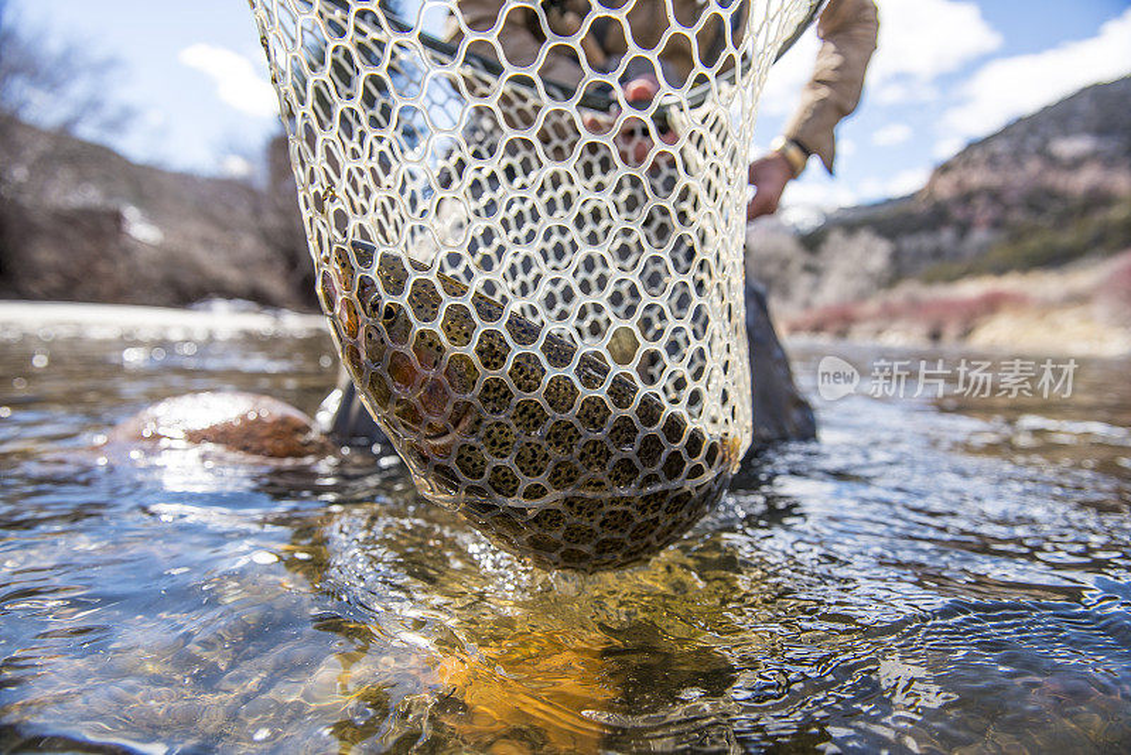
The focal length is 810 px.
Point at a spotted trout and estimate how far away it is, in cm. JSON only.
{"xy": [516, 417], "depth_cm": 62.9}
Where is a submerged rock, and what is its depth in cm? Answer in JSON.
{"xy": [225, 426], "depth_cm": 128.8}
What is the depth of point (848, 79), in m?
1.20
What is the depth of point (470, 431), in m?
0.63
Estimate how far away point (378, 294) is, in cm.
61.0
